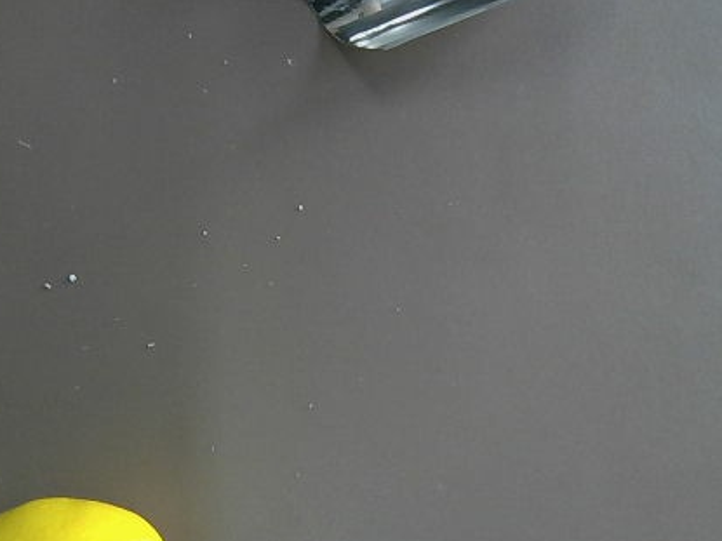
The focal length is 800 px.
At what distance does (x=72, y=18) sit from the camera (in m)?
0.348

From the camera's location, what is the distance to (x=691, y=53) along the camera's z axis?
0.357 m

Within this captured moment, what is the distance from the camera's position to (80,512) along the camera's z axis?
0.320m

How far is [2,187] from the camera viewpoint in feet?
1.144

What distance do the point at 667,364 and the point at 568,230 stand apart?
76 mm

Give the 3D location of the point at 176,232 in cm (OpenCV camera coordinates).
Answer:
(-8.1, -1.7, 35.2)

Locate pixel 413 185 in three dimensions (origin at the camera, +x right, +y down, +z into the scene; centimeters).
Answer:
(2.3, -3.8, 35.5)

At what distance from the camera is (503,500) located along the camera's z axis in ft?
1.184

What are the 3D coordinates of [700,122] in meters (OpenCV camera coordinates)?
(0.152, -0.066, 0.359)

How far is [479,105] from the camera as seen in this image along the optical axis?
0.355 meters

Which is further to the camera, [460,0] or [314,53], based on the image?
[314,53]

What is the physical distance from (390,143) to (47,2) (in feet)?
0.523

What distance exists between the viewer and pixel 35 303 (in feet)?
1.150

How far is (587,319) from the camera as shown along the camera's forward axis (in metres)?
0.359

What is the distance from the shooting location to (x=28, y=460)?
1.155ft

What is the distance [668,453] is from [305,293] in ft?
0.588

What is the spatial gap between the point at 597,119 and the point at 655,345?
105 mm

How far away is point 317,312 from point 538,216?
0.107 meters

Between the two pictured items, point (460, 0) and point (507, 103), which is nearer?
point (460, 0)

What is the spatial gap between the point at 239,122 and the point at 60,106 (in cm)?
7.7

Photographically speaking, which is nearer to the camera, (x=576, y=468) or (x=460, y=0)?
(x=460, y=0)
